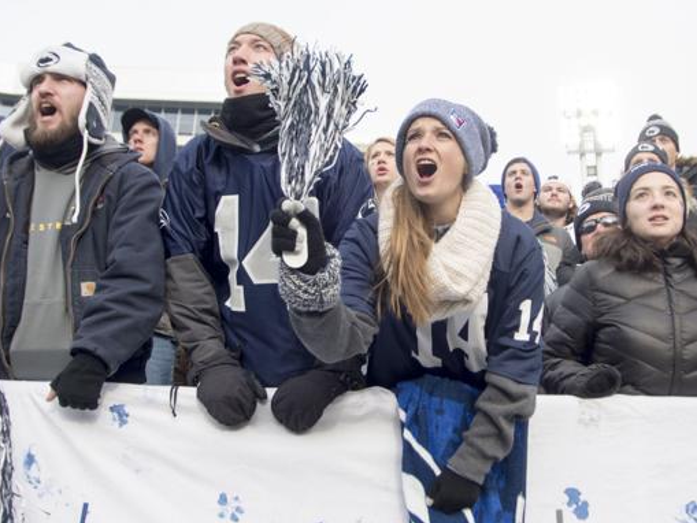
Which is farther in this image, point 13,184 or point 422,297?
point 13,184

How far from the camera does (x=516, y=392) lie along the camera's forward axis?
1917 mm

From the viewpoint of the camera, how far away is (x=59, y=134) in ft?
8.70

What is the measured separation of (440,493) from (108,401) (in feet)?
3.73

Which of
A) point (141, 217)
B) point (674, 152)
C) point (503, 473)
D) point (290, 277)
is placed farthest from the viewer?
point (674, 152)

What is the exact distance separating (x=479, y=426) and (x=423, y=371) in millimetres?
321

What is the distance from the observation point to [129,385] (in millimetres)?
2353

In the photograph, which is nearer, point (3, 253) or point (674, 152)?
point (3, 253)

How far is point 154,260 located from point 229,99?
649mm

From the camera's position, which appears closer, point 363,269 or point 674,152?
point 363,269

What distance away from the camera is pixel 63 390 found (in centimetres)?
212

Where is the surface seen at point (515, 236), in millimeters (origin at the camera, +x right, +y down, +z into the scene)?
(526, -80, 2135)

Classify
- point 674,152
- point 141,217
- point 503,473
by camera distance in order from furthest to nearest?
point 674,152 → point 141,217 → point 503,473

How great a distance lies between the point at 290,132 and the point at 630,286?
5.22 ft

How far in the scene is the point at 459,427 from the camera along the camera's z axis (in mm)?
2036

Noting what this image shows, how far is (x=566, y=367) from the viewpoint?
8.17 feet

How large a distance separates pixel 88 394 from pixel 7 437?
1.01ft

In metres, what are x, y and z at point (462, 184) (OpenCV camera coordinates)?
(0.37, -0.25, 2.24)

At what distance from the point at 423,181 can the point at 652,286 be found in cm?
111

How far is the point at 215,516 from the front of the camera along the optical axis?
2.19 m

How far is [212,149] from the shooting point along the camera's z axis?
2541mm

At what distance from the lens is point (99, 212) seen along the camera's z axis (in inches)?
100

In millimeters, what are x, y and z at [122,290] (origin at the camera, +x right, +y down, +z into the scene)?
(-722, 94, 2272)
